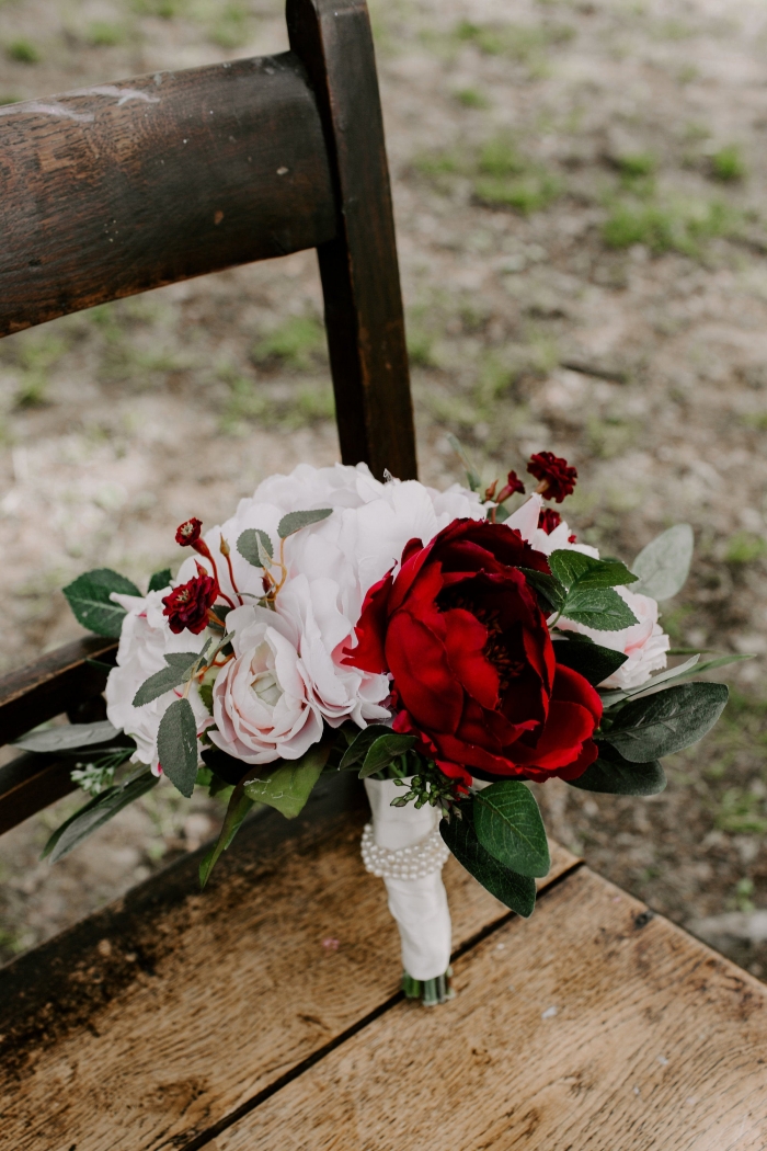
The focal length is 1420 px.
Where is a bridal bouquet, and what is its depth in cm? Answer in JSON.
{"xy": [392, 675], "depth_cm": 66.0}
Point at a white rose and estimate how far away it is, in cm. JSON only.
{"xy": [142, 665], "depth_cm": 72.4}
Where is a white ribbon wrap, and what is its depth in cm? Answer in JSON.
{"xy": [420, 890], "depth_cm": 81.9}
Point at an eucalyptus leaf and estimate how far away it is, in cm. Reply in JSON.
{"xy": [666, 720], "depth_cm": 71.2}
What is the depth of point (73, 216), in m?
0.784
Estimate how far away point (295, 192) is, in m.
0.855
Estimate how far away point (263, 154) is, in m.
0.838
